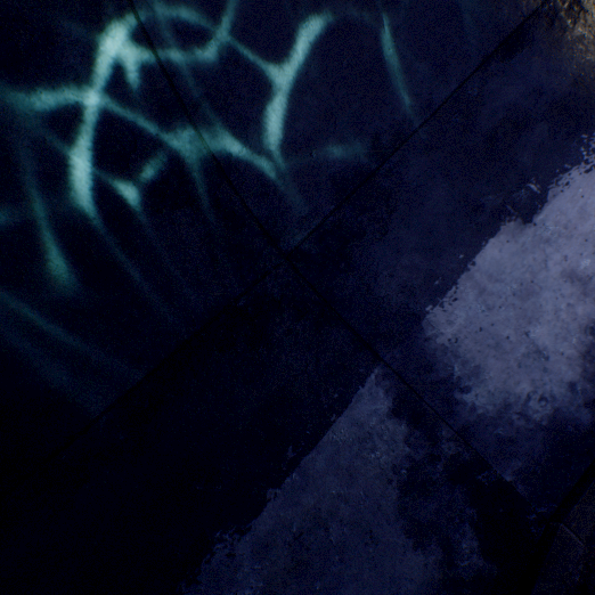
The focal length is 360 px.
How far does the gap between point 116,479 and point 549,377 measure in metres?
2.79

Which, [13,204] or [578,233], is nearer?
[13,204]

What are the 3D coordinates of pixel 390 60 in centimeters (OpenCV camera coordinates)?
(64, -161, 254)

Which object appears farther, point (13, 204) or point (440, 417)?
point (440, 417)

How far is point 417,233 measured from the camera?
2.58 metres

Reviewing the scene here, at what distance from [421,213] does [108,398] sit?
2.27m

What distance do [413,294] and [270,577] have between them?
6.23 feet

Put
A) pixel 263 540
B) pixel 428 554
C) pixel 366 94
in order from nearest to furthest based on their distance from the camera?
pixel 263 540 → pixel 428 554 → pixel 366 94

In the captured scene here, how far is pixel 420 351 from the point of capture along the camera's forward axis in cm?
246

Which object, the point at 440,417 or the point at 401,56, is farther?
the point at 401,56

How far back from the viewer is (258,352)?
2.24 meters

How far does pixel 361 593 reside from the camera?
193 cm

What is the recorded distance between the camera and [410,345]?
2463 mm

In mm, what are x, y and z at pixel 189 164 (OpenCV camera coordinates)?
(-610, -756, 2185)

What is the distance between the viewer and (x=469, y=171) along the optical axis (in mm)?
2662

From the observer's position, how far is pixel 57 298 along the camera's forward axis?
1.88 m

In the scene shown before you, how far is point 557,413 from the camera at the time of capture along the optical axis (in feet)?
7.91

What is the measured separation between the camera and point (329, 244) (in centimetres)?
251

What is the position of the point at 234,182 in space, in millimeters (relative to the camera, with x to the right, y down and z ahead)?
(-384, -704, 2330)

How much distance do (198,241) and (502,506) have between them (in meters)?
2.59

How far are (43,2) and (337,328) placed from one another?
2094mm

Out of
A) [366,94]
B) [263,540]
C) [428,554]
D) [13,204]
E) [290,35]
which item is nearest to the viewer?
[13,204]

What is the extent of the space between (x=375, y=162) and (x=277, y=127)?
713 millimetres
